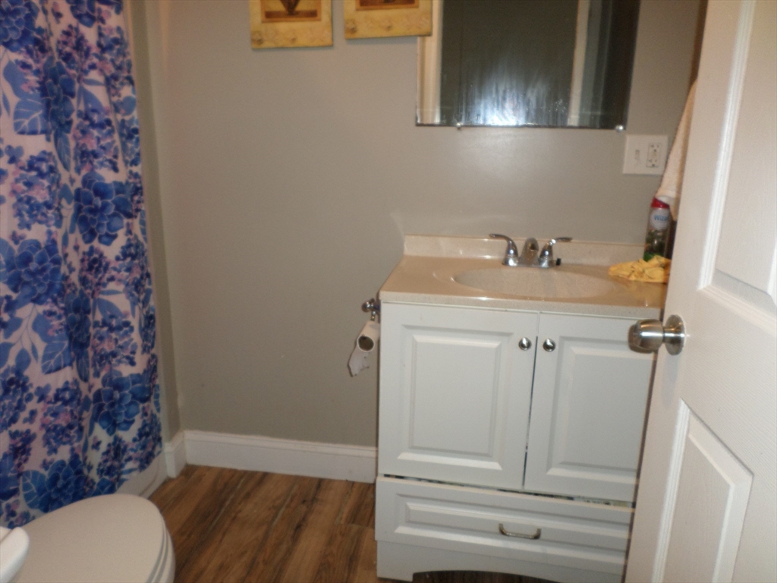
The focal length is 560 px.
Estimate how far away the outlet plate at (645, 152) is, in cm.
168.2
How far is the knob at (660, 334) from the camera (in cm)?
90.9
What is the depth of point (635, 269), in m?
1.569
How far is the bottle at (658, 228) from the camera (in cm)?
164.1
